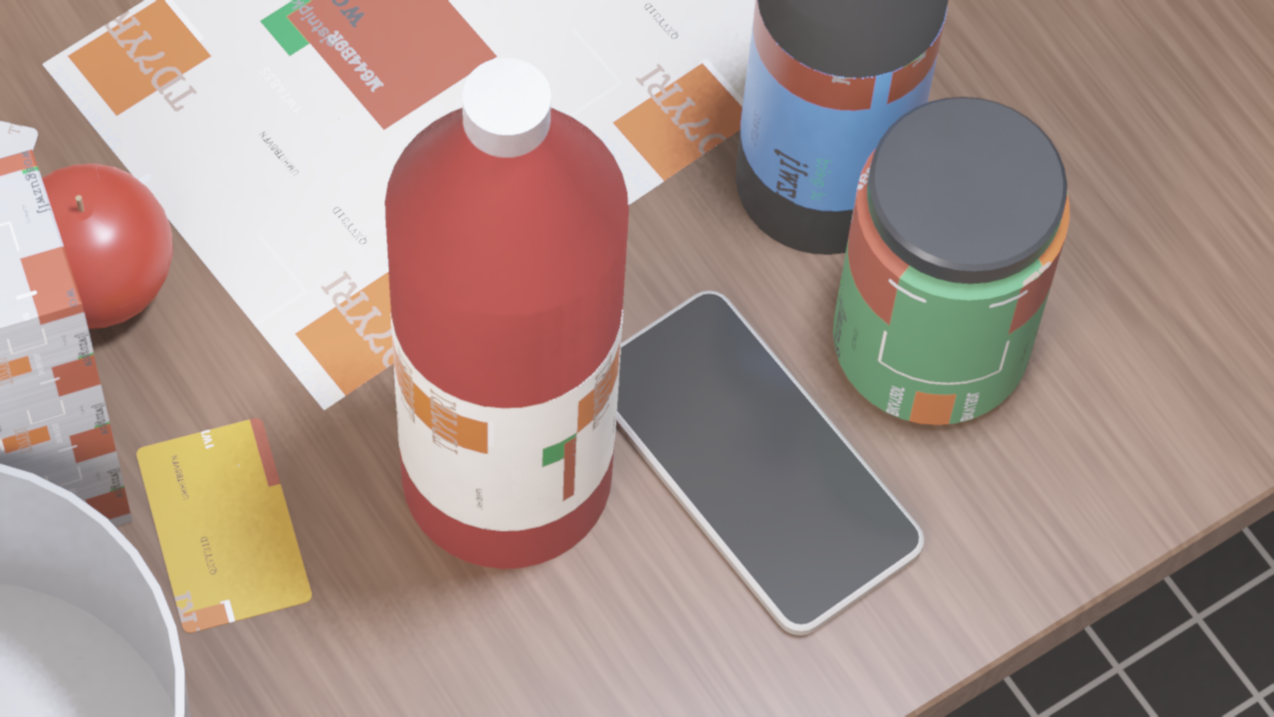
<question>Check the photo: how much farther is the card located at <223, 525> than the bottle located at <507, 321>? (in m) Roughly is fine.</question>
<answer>0.2</answer>
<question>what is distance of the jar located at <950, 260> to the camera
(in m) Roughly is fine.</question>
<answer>1.4</answer>
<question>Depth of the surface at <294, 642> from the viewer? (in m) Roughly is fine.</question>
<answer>1.5</answer>
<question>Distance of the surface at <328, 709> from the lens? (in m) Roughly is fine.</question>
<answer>1.5</answer>
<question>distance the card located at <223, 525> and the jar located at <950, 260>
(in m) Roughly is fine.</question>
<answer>0.3</answer>
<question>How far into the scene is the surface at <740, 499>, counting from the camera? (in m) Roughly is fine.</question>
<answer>1.5</answer>
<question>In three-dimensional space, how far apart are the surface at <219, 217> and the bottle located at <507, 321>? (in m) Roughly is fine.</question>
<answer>0.3</answer>
